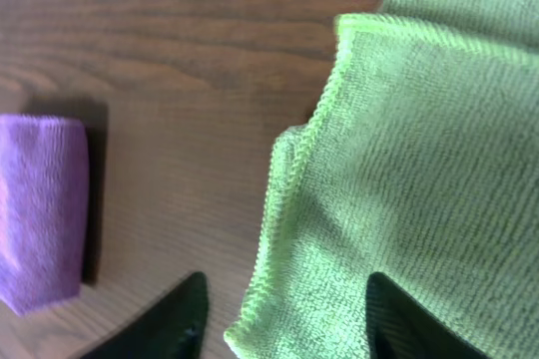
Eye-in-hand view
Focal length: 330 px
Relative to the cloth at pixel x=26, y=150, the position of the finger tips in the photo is lower.
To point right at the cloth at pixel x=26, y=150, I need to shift 16.2 cm to the left and 0.4 cm up.
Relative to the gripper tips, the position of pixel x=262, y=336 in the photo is lower.
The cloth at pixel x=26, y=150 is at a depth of 20.0 cm.
